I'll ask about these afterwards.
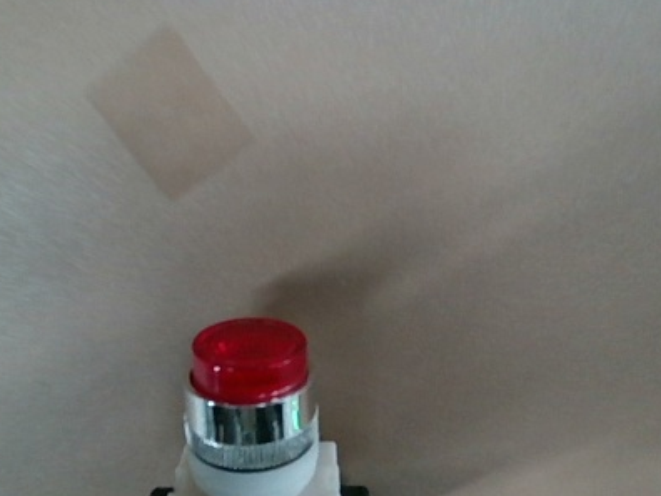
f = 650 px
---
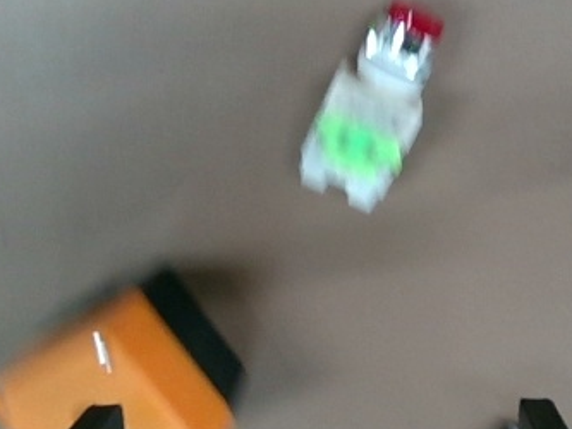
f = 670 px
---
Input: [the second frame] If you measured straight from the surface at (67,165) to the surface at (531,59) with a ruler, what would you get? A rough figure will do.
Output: 0.21 m
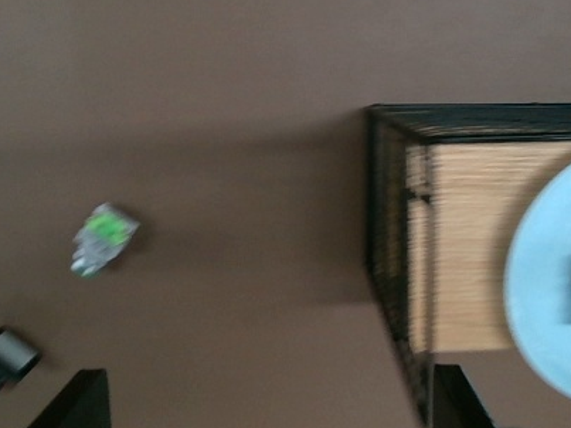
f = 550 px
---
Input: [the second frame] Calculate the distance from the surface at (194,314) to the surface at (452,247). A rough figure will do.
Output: 0.13 m
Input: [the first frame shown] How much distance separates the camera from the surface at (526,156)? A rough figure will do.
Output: 0.14 m
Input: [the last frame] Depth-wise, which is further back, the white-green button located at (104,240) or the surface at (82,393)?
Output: The white-green button located at (104,240)
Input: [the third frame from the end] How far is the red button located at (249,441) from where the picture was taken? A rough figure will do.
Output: 0.13 m
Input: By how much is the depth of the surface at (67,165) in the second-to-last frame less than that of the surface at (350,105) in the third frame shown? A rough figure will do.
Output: 0.17 m
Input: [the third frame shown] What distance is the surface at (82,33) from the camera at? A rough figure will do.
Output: 0.48 m
